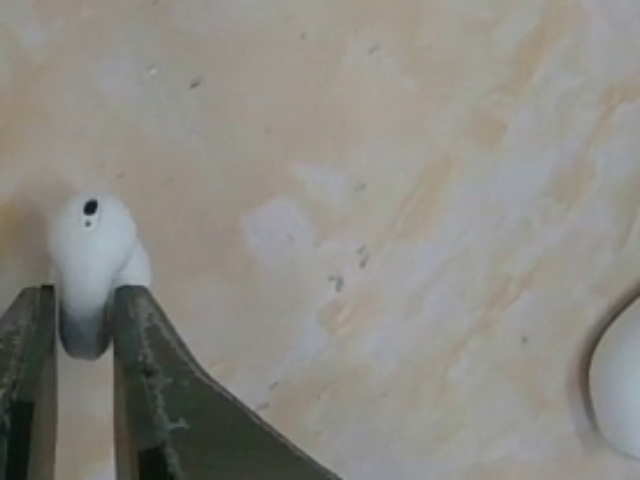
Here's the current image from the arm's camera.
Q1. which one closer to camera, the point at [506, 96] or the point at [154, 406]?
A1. point at [154, 406]

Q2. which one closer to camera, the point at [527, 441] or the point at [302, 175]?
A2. point at [302, 175]

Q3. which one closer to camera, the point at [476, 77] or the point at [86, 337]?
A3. point at [86, 337]

